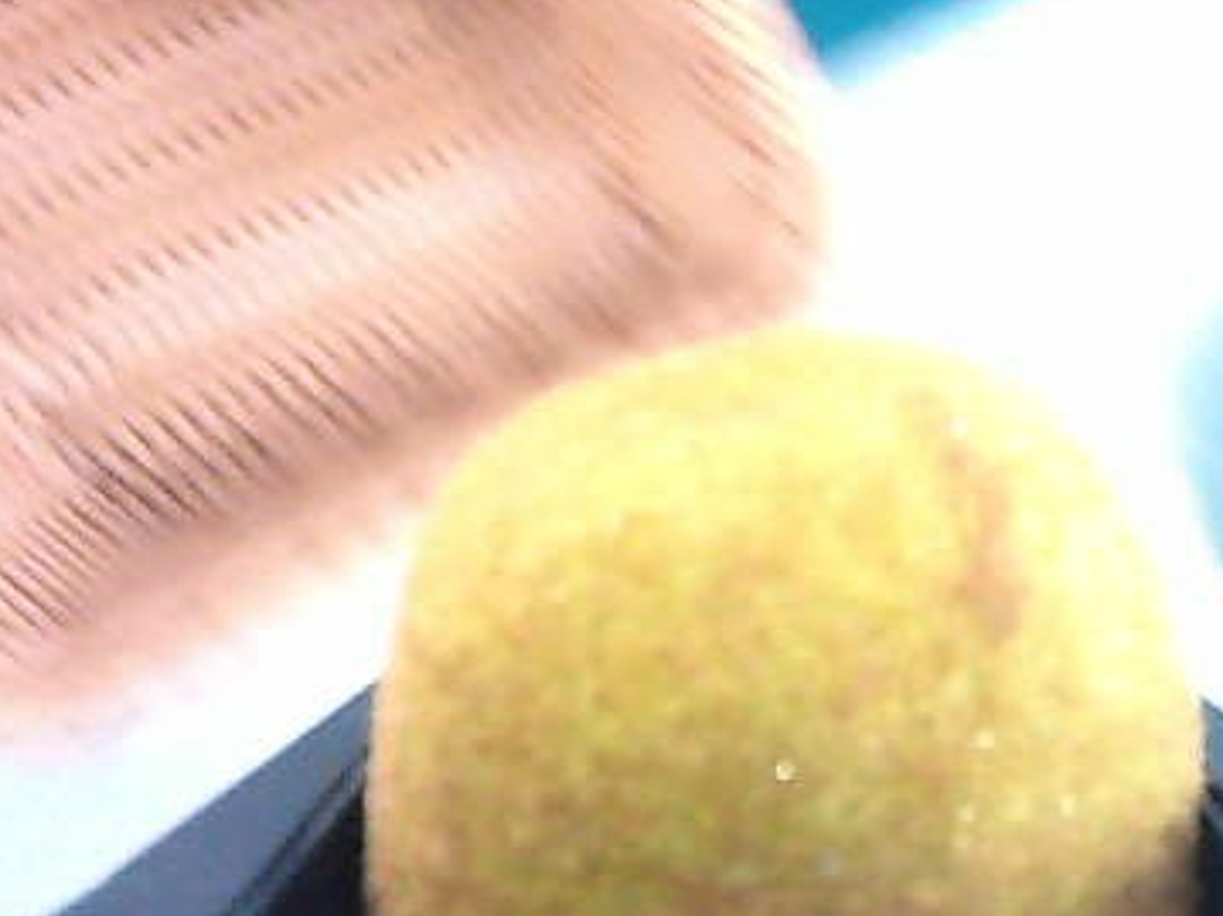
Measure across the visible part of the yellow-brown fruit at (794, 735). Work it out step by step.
Real size ≈ 4.8 cm
Edges: (376, 735), (1200, 735)
Size in pixels = 1200 − 376 = 824 px
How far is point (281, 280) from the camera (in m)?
0.335
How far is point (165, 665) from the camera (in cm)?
27.8
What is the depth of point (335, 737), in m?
0.107
